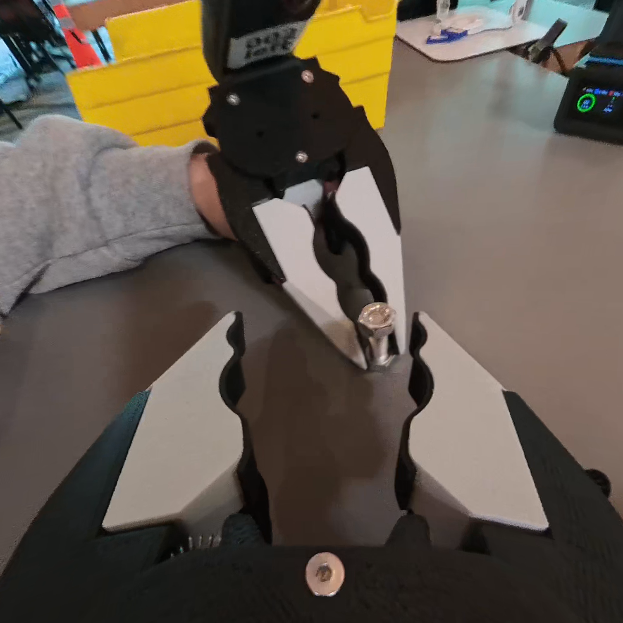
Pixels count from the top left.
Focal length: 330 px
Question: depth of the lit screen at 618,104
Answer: 10.8 inches.

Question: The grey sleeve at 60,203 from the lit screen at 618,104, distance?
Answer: 17.0 inches.

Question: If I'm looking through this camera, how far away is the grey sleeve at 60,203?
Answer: 9.6 inches.

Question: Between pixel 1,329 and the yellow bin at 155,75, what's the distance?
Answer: 9.3 inches.

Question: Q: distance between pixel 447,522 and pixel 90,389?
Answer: 8.8 inches.

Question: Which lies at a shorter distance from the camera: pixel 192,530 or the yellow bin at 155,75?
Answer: Pixel 192,530.

